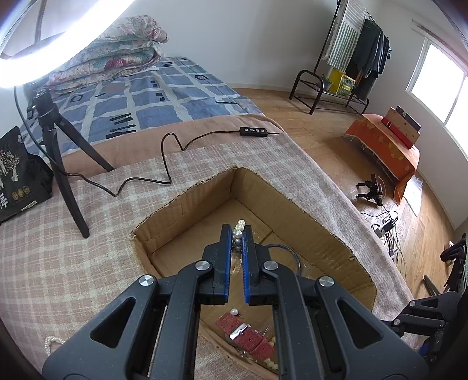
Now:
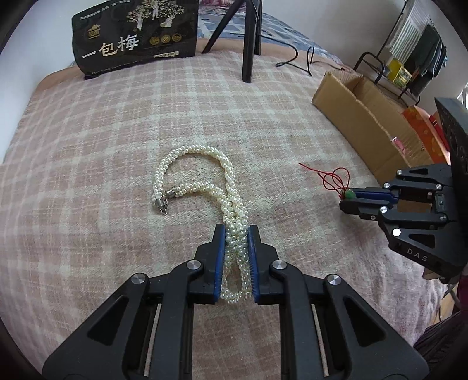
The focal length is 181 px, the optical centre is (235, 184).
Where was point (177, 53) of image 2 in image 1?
[35, 202]
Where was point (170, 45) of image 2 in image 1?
[26, 197]
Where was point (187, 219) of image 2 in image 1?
out of view
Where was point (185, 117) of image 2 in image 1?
[43, 304]
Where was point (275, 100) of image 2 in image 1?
[99, 273]
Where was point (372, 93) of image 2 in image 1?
[258, 189]
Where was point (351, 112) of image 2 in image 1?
hidden
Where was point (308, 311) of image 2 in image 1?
on the gripper
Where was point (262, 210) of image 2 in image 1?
out of view
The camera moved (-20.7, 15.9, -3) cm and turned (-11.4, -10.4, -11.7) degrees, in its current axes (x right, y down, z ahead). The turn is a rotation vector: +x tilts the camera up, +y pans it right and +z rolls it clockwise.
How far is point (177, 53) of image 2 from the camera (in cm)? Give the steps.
In image 1: (35, 202)
Lens distortion: too large to triangulate
Depth: about 24.7 cm
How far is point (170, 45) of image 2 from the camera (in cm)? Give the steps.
In image 1: (26, 197)
Lens distortion: too large to triangulate
Depth: about 22.8 cm
